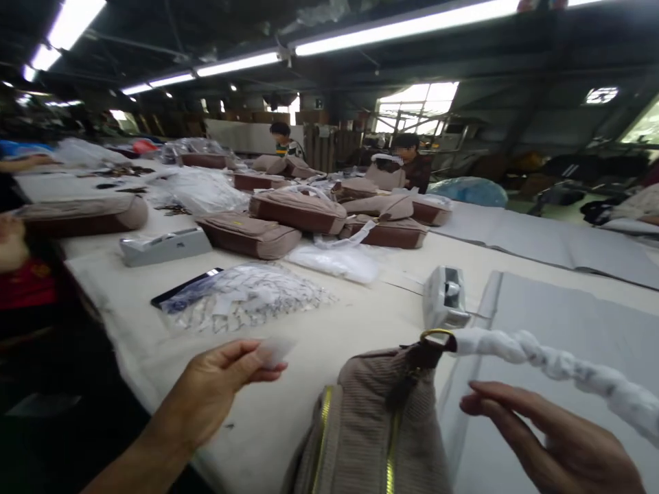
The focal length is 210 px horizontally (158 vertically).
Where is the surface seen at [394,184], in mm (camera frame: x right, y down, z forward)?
(483, -617, 1569)

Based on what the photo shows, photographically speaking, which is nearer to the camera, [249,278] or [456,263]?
[249,278]

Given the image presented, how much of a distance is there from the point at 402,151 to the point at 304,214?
1.440 meters

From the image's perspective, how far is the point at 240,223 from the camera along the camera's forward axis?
685 millimetres

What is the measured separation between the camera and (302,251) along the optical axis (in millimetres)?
717

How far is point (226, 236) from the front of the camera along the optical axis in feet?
2.441

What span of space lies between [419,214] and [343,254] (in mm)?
505

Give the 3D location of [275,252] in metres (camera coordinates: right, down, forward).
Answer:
(-0.168, 0.024, 0.682)

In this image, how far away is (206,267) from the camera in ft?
2.076

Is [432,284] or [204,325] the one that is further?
[432,284]

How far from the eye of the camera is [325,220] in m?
0.741

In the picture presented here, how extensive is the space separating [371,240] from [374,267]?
14.6cm

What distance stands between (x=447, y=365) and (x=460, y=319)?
0.117m

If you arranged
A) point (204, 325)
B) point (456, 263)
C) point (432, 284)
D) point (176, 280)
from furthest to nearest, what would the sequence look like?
point (456, 263) → point (176, 280) → point (432, 284) → point (204, 325)

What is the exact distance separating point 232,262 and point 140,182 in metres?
1.424

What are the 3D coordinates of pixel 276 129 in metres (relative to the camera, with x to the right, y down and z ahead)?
(-0.522, -1.541, 2.121)

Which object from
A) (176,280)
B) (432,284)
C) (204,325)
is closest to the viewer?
(204,325)

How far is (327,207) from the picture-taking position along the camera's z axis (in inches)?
29.49

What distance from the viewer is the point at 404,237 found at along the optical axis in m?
0.763

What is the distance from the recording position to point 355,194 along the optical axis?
0.923 m

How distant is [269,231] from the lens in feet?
2.192

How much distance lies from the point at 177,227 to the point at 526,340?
113.4 cm
